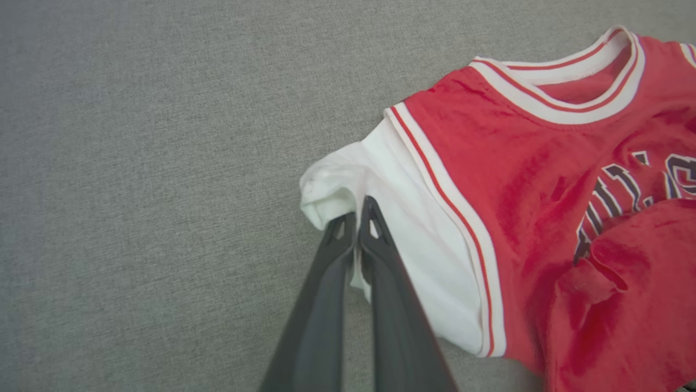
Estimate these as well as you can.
- I'd like the distance from the camera to the spot at (121, 214).
A: 3.4 inches
B: 11.6 inches
C: 1.8 inches
D: 6.3 inches
- D
- I'd like the distance from the camera to the spot at (491, 289).
A: 10.2 inches
B: 3.6 inches
C: 6.0 inches
- C
- I'd like the distance from the camera to the spot at (260, 245).
A: 6.3 inches
B: 12.2 inches
- A
